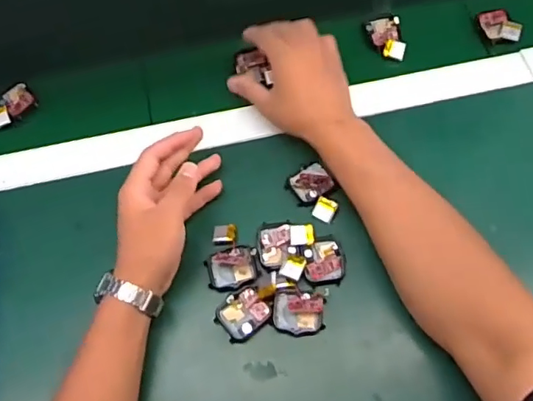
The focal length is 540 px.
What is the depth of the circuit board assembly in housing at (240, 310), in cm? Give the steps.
Edges: (215, 312), (272, 312)
Real size: about 5.1 cm
Size in pixels = 272 - 215 = 57 px
Distance = focal length * real size / size in pixels = 540 * 5.1 / 57 = 48.3 cm
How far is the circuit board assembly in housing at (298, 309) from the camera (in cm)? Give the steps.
Edges: (272, 312), (323, 312)
Real size: about 4.6 cm
Size in pixels = 323 - 272 = 51 px
Distance = focal length * real size / size in pixels = 540 * 4.6 / 51 = 48.7 cm
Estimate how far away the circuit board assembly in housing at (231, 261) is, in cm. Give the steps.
Edges: (231, 223), (231, 290)
Real size: about 6.2 cm
Size in pixels = 290 - 223 = 67 px
Distance = focal length * real size / size in pixels = 540 * 6.2 / 67 = 50.0 cm
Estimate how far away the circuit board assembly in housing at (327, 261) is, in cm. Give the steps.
Edges: (324, 237), (324, 284)
Real size: about 4.4 cm
Size in pixels = 284 - 237 = 47 px
Distance = focal length * real size / size in pixels = 540 * 4.4 / 47 = 50.6 cm
